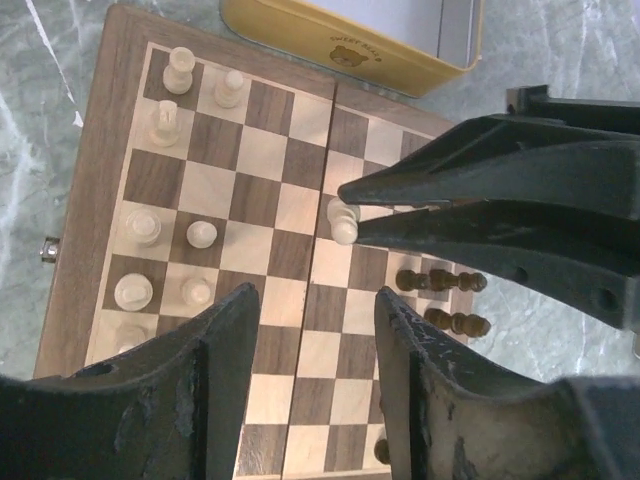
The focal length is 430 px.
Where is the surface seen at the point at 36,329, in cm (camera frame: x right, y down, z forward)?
(-16.1, 5.1, 24.7)

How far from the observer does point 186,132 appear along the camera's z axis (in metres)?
0.262

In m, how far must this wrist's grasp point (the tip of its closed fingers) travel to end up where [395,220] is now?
0.069

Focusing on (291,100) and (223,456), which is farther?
(291,100)

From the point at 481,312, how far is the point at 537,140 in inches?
9.59

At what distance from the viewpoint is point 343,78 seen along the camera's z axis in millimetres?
335

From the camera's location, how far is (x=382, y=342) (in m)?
0.125

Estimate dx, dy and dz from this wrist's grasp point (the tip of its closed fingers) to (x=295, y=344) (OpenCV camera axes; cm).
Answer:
(-1.4, 5.0, 13.2)

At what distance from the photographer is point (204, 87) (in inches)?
10.51

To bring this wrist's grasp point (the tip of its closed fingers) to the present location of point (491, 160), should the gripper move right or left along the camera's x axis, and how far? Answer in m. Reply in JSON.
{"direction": "right", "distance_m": 0.065}

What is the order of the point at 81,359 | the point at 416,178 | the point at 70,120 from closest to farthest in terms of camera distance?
the point at 416,178
the point at 81,359
the point at 70,120

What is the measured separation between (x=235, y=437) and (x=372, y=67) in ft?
0.917

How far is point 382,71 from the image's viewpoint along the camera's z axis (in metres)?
0.325

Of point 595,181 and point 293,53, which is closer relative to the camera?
point 595,181

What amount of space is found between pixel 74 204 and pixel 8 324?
78 millimetres

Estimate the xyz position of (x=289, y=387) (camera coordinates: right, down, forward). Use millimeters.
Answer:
(-19, 95, 278)

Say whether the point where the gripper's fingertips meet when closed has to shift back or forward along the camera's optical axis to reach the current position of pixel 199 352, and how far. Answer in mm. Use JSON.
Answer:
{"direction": "back", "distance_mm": 60}

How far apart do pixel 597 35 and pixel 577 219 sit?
16.86 inches

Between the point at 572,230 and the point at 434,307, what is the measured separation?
0.172 metres

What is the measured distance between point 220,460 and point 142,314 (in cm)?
16.4

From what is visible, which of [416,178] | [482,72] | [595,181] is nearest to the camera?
[595,181]

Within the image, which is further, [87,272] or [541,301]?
[541,301]

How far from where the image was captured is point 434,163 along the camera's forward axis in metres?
0.191

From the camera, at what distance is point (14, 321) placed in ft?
0.799

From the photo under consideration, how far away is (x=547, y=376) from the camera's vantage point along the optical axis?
40.7 centimetres

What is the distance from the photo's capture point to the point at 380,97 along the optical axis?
1.041 feet

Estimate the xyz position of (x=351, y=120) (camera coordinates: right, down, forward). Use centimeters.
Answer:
(2.3, -8.5, 30.6)
